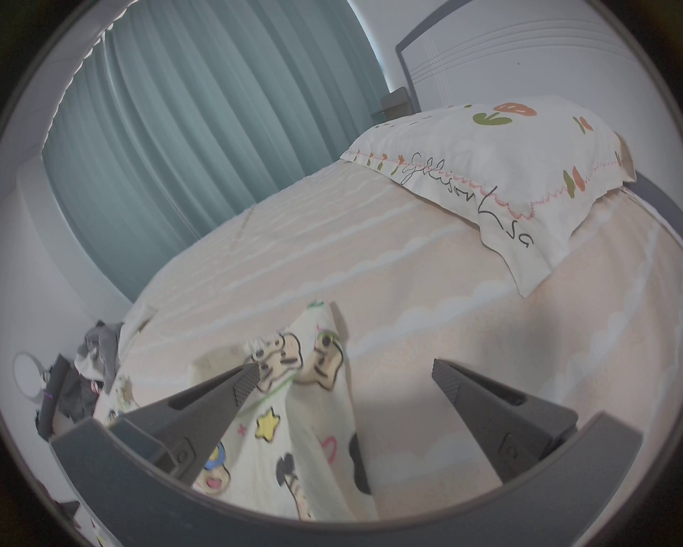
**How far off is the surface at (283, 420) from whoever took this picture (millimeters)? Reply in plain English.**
The camera sees the surface at (283, 420) at a depth of 89mm.

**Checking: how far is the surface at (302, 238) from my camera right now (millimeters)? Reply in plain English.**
The depth of the surface at (302, 238) is 283mm.

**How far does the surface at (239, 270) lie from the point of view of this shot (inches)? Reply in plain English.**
Measured from the camera, the surface at (239, 270) is 11.8in away.

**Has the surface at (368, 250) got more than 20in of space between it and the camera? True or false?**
false

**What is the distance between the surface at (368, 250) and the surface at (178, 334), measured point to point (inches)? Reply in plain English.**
The surface at (368, 250) and the surface at (178, 334) are 12.8in apart.

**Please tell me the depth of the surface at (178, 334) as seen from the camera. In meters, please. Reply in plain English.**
In camera coordinates, the surface at (178, 334) has a depth of 0.232m.

